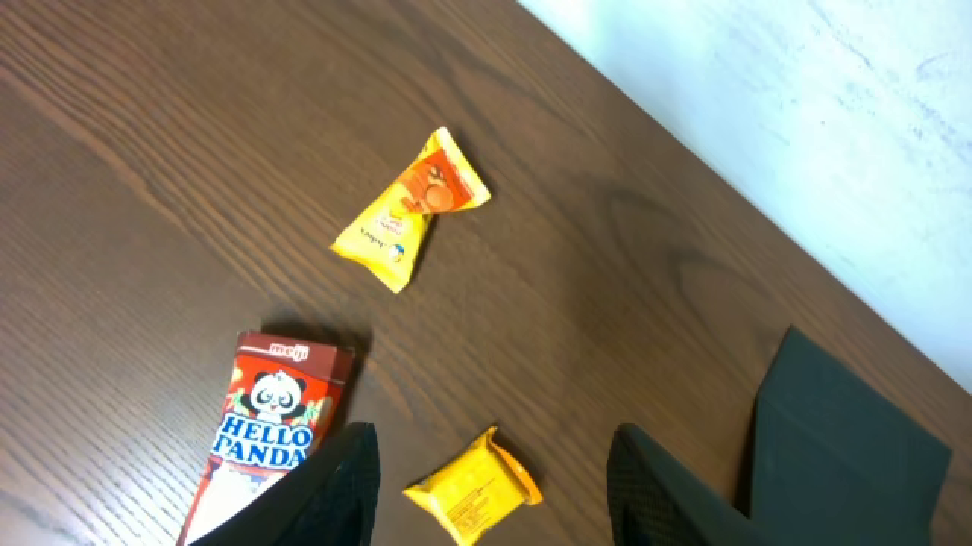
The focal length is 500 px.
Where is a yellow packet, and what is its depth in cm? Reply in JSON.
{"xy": [436, 188], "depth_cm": 37.6}
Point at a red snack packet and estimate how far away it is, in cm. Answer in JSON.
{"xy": [292, 372], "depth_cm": 31.5}
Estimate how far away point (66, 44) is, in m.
0.373
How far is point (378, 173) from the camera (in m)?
0.404
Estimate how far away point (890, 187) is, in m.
0.392
